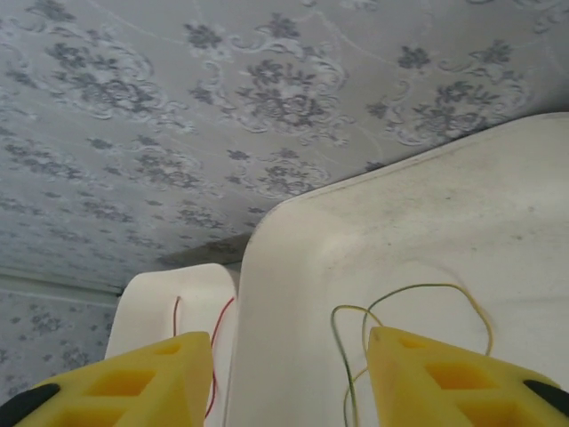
**Am I right that the spot at pixel [408, 64] is closer to the camera than the spot at pixel [99, 111], or not?**
Yes

**How far does the patterned wall at [223, 107] lie from the point of view of this shot? Report lengths in inches. Tell me briefly.**
About 7.0 inches.

**Any idea how far the spot at pixel [180, 223] is from the patterned wall at [223, 107]? Report lengths in inches. Tell me briefly.**
approx 7.4 inches

**The spot at pixel [487, 107] or the spot at pixel [180, 223], farther from camera? Tell me briefly.**
The spot at pixel [180, 223] is farther.

**Depth order question: does the spot at pixel [210, 299] come after the spot at pixel [101, 206] going away from the camera?**
Yes

**Depth estimate for the spot at pixel [104, 69], please. Report lengths in inches. Tell me briefly.**
6.2 inches from the camera.

**Distance from the spot at pixel [408, 64] to the spot at pixel [487, 107]? Report lengths in inches. Tell me briefly.**
The distance is about 2.0 inches.

